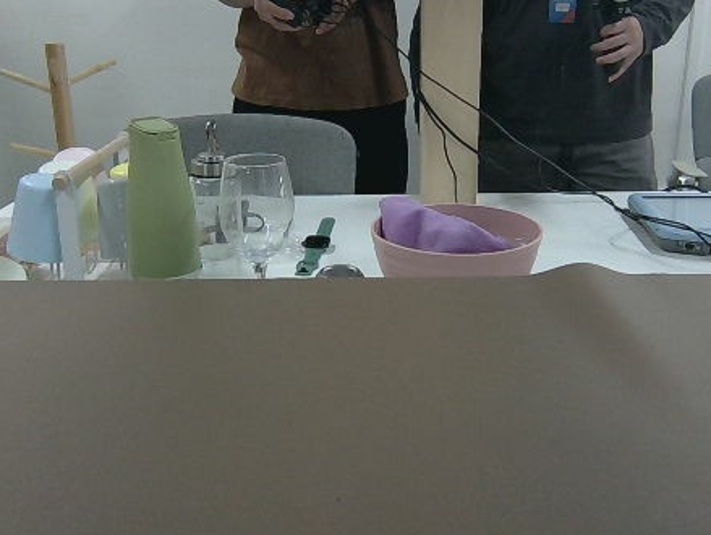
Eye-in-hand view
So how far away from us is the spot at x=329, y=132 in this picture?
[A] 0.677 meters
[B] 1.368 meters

B

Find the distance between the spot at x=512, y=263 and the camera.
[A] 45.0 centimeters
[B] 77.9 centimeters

B

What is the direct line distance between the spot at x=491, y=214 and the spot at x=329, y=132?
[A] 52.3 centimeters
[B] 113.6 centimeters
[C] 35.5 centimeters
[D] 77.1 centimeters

A

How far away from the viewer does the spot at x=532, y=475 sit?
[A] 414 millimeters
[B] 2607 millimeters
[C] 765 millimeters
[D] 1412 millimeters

A

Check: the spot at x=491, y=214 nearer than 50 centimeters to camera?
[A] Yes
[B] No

B

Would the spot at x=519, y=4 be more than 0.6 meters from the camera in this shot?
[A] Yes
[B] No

A

